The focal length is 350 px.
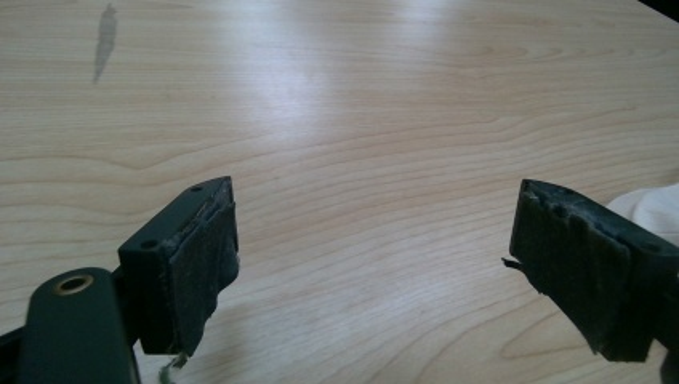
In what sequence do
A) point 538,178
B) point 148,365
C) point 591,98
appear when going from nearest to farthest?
point 148,365 → point 538,178 → point 591,98

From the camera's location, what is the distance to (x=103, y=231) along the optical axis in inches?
5.16

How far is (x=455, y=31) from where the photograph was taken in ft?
1.067

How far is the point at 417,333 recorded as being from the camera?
13.1cm

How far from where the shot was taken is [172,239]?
0.067 m

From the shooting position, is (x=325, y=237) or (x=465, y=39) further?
(x=465, y=39)

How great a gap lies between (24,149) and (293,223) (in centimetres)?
11.9

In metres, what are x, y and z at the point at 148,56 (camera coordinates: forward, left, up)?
(0.205, 0.114, 0.081)

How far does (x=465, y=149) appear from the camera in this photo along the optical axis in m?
0.210

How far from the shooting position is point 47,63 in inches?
7.22

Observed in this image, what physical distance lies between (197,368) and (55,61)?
0.184 m

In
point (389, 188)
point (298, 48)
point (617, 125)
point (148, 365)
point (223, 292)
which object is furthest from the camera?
point (617, 125)

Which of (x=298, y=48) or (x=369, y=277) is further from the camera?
(x=298, y=48)

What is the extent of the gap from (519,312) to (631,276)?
0.302 feet

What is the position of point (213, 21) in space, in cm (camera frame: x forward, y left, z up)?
(24.6, 9.0, 12.2)

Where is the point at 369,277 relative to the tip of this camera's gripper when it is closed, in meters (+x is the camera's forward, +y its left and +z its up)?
(0.028, -0.002, -0.027)

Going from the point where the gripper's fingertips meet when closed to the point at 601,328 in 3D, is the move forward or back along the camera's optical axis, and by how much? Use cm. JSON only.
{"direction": "back", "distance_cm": 4.4}

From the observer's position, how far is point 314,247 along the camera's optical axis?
5.72 inches

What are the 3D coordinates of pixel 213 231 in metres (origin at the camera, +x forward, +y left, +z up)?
(0.084, 0.031, -0.009)

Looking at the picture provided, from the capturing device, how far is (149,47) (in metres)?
0.212

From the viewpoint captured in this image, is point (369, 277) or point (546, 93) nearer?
point (369, 277)

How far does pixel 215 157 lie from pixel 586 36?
444 millimetres

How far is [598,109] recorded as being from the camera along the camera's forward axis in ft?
0.921

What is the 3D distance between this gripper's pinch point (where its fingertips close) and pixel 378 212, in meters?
0.052

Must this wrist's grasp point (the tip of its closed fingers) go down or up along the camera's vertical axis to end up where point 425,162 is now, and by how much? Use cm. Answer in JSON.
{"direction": "up", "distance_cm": 2.4}

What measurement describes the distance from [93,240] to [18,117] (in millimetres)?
81

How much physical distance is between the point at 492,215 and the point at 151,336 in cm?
16.1
